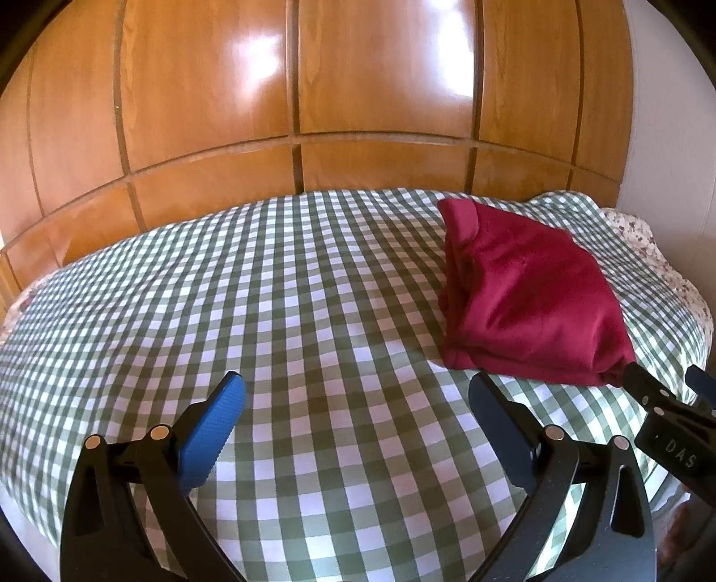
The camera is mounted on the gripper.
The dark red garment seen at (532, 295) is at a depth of 20 centimeters.
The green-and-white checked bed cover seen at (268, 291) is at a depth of 32 centimeters.
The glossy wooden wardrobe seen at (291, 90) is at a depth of 42 centimeters.
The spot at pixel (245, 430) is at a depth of 18 centimeters.
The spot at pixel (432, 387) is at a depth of 21 centimeters.
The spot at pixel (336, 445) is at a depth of 17 centimeters.
